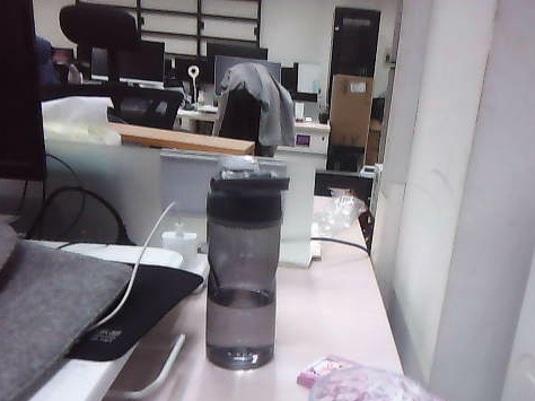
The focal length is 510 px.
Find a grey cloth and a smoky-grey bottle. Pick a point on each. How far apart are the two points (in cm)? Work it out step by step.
Grey cloth: pixel (20, 316), depth ≈ 41.1 cm
Smoky-grey bottle: pixel (243, 271), depth ≈ 48.7 cm
Difference in the image plane ≈ 16.9 cm
Depth difference = 48.7 - 41.1 = 7.6 cm
Total distance = sqrt(difference in the image plane^2 + depth difference^2) = sqrt(16.9^2 + 7.6^2) = 18.5 cm
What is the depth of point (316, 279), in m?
0.779
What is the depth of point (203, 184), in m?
0.743
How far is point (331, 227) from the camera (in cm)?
104.2
